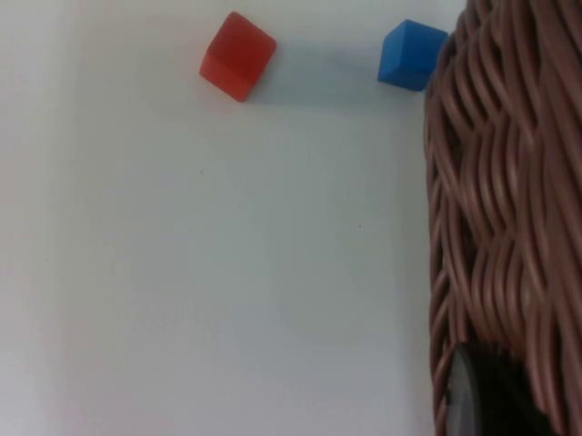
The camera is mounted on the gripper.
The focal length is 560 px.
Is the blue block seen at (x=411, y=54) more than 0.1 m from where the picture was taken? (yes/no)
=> Yes.
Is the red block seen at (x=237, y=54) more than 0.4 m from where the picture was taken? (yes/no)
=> No.
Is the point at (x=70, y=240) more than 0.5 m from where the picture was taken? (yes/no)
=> No.
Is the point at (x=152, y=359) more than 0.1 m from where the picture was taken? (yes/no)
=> Yes.
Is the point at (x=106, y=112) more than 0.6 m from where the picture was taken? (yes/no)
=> No.
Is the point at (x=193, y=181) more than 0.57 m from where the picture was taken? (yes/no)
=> No.
